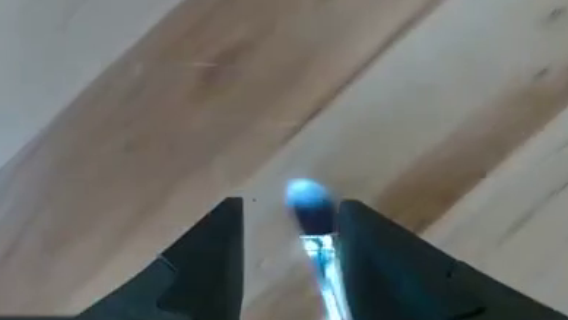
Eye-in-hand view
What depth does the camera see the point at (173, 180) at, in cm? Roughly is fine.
12
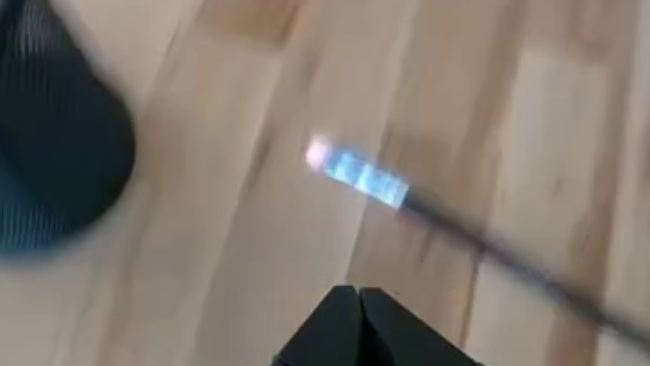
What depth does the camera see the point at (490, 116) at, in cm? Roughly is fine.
22
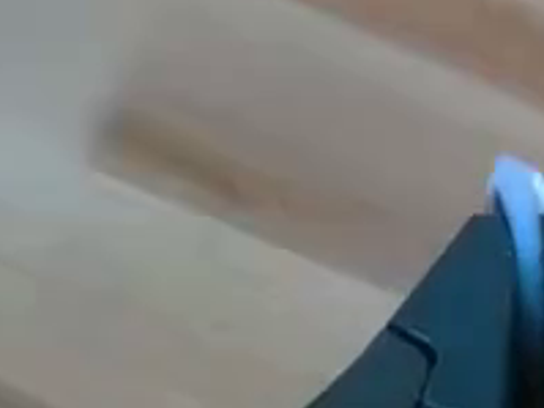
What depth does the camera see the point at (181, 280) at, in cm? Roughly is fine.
17
